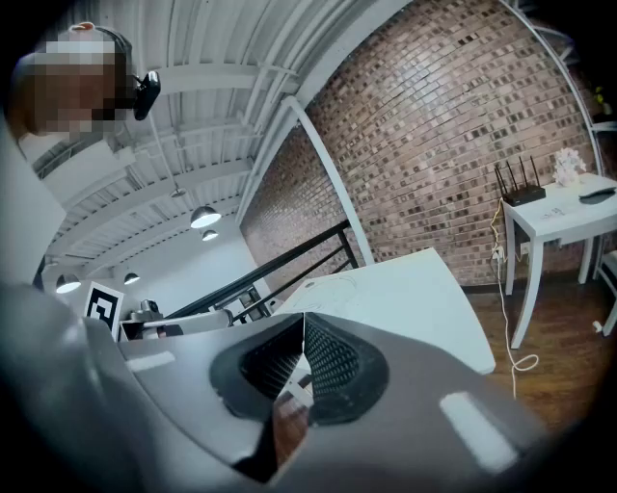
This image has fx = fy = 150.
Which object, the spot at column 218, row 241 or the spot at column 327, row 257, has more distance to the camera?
The spot at column 218, row 241.
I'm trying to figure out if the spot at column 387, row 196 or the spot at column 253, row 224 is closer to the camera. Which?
The spot at column 387, row 196.
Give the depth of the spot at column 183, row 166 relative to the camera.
Roughly 1.76m.
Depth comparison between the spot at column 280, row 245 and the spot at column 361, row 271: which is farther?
The spot at column 280, row 245.
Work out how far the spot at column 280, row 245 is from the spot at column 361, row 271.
Roughly 2.66m.
